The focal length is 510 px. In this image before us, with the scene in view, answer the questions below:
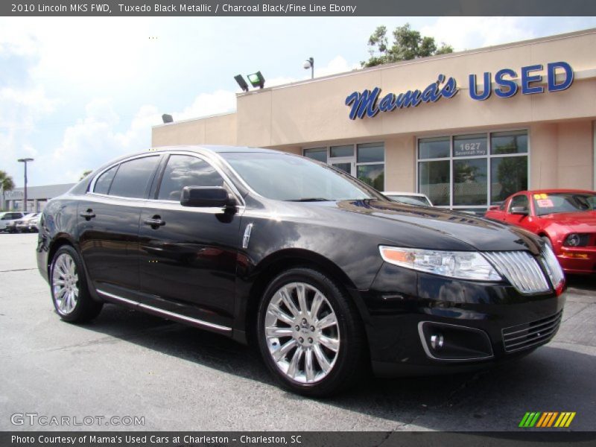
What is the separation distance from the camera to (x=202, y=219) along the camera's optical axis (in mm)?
3639

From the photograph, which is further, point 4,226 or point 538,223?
point 4,226

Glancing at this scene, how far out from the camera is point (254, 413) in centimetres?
286

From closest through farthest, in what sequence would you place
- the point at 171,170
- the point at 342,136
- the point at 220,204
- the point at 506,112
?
1. the point at 220,204
2. the point at 171,170
3. the point at 506,112
4. the point at 342,136

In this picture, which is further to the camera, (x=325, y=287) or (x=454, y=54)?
(x=454, y=54)

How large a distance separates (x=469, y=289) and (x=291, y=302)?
1.05m

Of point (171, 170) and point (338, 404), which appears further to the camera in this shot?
point (171, 170)

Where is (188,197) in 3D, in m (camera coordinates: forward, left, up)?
(3.40, 0.74, 0.18)

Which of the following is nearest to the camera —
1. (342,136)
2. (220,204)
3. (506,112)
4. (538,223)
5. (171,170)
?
(220,204)

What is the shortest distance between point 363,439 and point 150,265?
215cm

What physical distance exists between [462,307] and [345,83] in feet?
45.6

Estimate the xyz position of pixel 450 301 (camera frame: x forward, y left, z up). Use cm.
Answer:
(261, -79, -40)

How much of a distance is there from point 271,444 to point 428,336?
97cm

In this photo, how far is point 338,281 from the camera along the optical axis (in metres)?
2.90

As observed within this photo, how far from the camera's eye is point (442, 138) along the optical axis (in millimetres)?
14680

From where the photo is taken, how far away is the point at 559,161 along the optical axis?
42.3ft

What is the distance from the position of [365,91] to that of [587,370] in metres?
12.6

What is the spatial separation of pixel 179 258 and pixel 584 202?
22.4 ft

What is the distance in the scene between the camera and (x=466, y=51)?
13367mm

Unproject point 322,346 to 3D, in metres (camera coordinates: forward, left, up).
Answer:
(2.99, -0.14, -0.73)

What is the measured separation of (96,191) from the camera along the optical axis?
4.91 metres

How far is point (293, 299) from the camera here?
3105mm

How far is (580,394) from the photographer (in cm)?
309
